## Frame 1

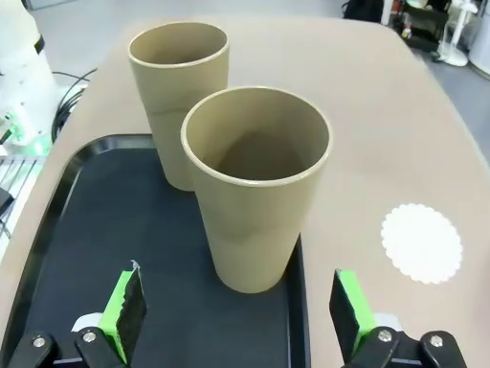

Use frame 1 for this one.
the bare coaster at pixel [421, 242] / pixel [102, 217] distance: 0.334 metres
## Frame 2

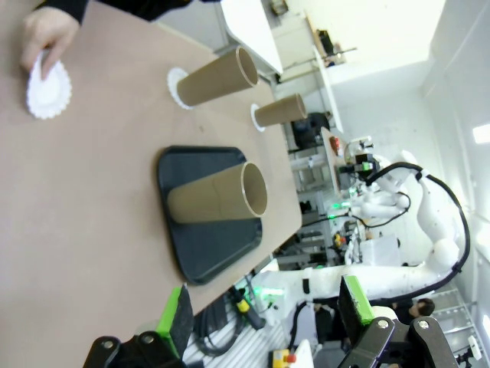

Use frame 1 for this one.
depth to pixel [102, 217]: 0.340 metres
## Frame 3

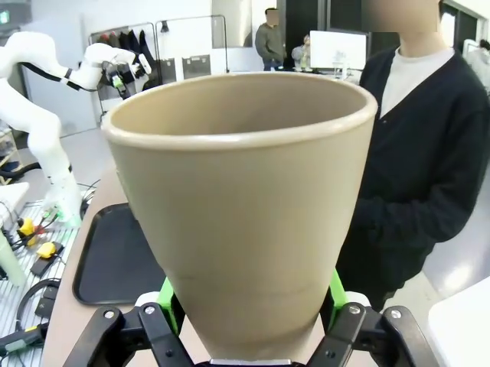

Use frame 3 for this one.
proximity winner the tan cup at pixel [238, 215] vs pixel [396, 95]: the tan cup at pixel [238, 215]
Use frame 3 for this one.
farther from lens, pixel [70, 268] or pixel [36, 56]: pixel [36, 56]
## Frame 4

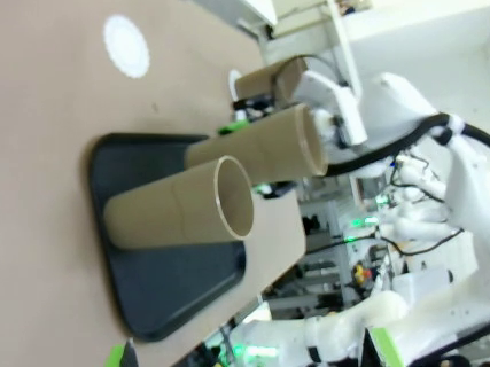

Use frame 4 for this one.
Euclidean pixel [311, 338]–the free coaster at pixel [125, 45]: 0.743 metres
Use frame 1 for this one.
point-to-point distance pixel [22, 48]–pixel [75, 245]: 0.425 metres
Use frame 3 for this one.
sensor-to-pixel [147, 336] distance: 0.087 metres
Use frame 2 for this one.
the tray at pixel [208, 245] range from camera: 0.545 metres
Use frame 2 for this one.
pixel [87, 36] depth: 0.356 metres
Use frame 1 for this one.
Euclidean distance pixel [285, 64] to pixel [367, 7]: 2.442 metres
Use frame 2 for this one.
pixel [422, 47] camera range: 3.010 metres
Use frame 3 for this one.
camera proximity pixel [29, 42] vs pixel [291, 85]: pixel [291, 85]
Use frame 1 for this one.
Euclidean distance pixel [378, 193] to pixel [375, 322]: 0.294 metres
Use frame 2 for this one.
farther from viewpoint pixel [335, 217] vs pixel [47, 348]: pixel [335, 217]
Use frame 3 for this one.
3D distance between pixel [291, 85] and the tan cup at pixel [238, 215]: 0.067 metres
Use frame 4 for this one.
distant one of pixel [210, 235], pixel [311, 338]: pixel [311, 338]
